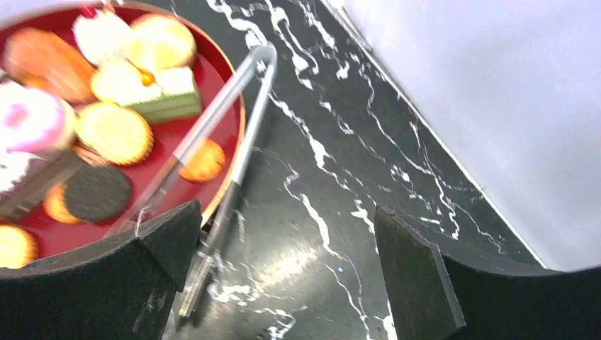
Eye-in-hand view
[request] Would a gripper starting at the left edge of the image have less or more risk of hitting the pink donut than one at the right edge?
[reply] More
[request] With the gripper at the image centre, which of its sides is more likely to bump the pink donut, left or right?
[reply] Left
